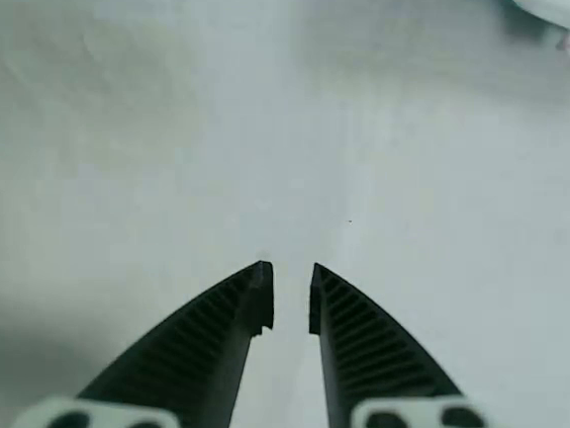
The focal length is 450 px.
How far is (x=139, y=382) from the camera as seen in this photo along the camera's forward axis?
0.285 feet

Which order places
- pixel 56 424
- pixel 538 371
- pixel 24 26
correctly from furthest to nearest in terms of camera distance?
pixel 538 371
pixel 24 26
pixel 56 424

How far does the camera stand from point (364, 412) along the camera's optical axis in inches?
2.98

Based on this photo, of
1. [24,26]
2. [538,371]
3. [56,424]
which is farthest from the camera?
[538,371]

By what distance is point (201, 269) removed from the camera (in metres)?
0.232

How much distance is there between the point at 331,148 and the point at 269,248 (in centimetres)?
5.9

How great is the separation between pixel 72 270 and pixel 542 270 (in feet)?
0.798

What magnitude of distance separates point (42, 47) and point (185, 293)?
13.1 centimetres

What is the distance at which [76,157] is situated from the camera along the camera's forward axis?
21.8 cm

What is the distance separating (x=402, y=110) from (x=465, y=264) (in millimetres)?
88

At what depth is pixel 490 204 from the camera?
0.233 meters

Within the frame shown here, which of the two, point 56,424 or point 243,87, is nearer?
point 56,424

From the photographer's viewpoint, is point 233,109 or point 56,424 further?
point 233,109

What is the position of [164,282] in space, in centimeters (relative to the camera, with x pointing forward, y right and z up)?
(23.2, -6.1, -3.5)

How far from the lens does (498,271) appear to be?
0.791 feet

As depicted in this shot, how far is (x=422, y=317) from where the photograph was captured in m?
0.244

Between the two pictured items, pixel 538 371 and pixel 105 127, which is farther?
pixel 538 371

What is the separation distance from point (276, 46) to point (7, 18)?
11.8 cm

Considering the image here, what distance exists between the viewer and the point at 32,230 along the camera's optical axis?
223mm

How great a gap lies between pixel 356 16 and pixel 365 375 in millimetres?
174

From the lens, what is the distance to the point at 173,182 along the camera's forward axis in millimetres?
222

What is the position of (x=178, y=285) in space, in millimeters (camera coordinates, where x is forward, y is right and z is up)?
(233, -54, -36)

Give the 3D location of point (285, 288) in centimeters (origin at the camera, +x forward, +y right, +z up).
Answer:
(23.6, 0.0, -3.9)
